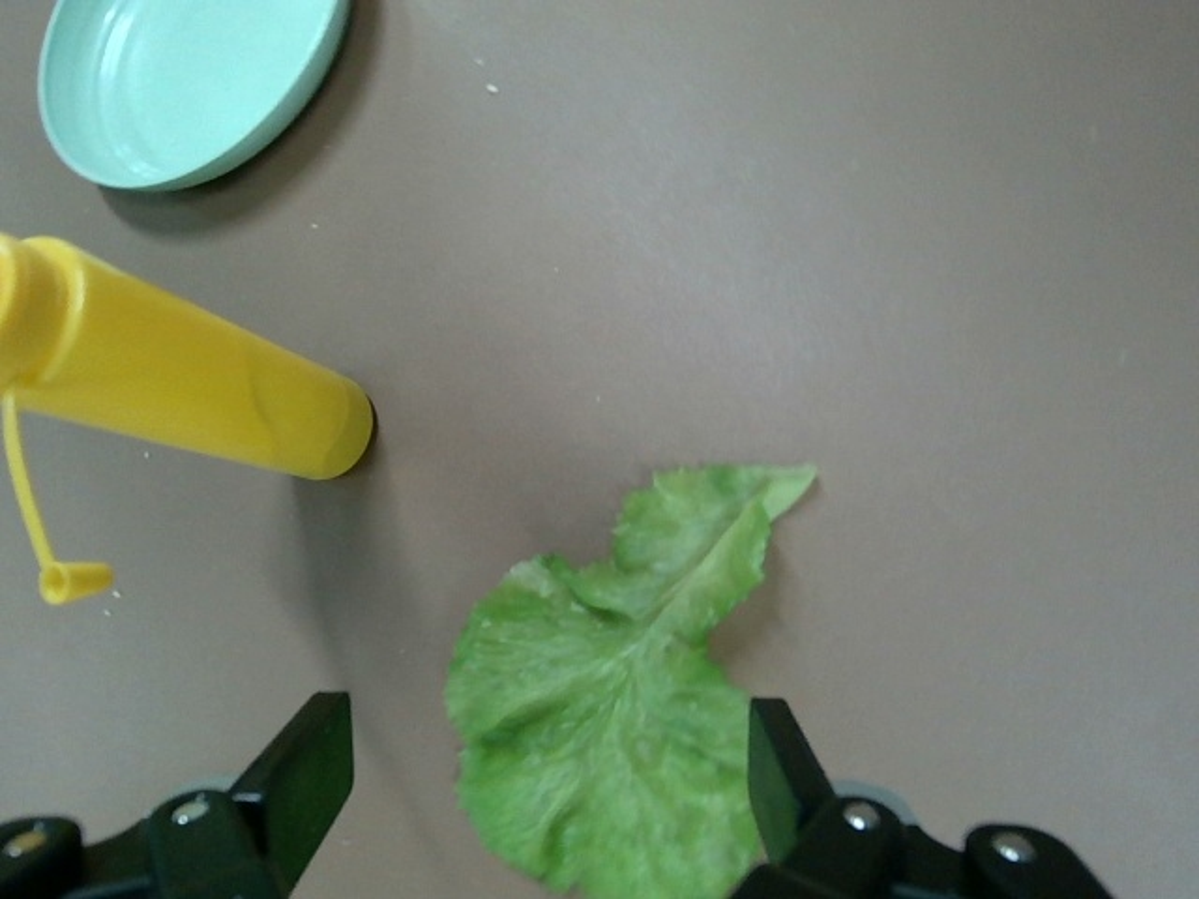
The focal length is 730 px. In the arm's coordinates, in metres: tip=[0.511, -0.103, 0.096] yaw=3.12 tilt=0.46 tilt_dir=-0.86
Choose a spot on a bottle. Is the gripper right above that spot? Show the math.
Bottle: pixel (105, 351)
Spot straight below the gripper: (650, 681)
Error right in the picture ≈ -0.119 m
Error up in the picture ≈ 0.092 m
Picture right, in the arm's axes = (cos(yaw), sin(yaw)) = (cos(3.12), sin(3.12)) = (-1.000, 0.022)
Picture up, in the arm's axes = (-sin(yaw), cos(yaw)) = (-0.022, -1.000)
Move = error right · picture right + error up · picture up = -0.119 · (-1.000, 0.022) + 0.092 · (-0.022, -1.000) = (0.117, -0.095) m
New position = tip + move = (0.511, -0.103) + (0.117, -0.095) = (0.628, -0.198) m
Distance to move = √(0.117² + (-0.095)²) = 0.151 m
Lined up (within 0.02 m)? 0.151 ≥ 0.02, so no
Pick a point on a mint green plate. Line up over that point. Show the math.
Mint green plate: pixel (160, 92)
Spot straight below the gripper: (650, 681)
Error right in the picture ≈ -0.275 m
Error up in the picture ≈ 0.309 m
Picture right, in the arm's axes = (cos(yaw), sin(yaw)) = (cos(3.12), sin(3.12)) = (-1.000, 0.022)
Picture up, in the arm's axes = (-sin(yaw), cos(yaw)) = (-0.022, -1.000)
Move = error right · picture right + error up · picture up = -0.275 · (-1.000, 0.022) + 0.309 · (-0.022, -1.000) = (0.268, -0.315) m
New position = tip + move = (0.511, -0.103) + (0.268, -0.315) = (0.779, -0.418) m
Distance to move = √(0.268² + (-0.315)²) = 0.414 m
Lined up before the move (within 0.02 m)? 0.414 ≥ 0.02, so no
